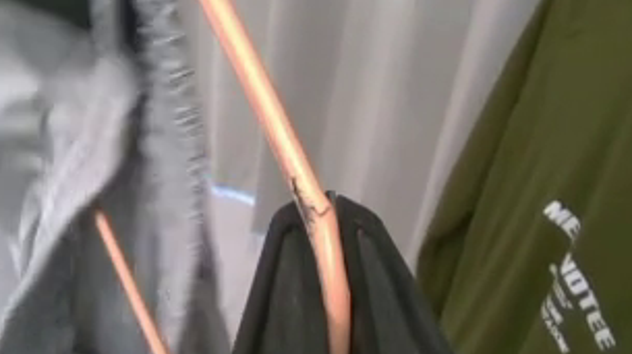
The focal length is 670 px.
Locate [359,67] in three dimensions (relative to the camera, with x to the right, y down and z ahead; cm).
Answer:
(8.2, -21.9, 137.7)

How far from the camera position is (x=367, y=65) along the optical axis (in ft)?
4.454

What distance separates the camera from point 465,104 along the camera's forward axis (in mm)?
1258

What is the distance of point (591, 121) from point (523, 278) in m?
0.168

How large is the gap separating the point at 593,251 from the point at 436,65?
2.543 feet

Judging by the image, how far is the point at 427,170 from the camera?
139.7cm

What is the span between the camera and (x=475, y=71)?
1.221 metres

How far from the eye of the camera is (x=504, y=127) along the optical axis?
68.8cm

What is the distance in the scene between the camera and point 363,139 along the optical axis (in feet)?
4.759

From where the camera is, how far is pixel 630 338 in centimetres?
49.3

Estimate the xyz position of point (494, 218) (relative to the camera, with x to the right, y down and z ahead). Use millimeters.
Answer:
(181, 43, 708)

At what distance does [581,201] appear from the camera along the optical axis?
565mm

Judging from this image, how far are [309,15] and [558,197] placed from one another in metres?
0.867

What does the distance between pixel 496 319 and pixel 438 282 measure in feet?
0.450

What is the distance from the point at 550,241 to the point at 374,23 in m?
0.790

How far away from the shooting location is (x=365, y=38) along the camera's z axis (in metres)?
1.334

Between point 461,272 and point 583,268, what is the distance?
0.237 m

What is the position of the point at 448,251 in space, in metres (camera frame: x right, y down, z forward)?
(0.153, 0.088, 0.801)
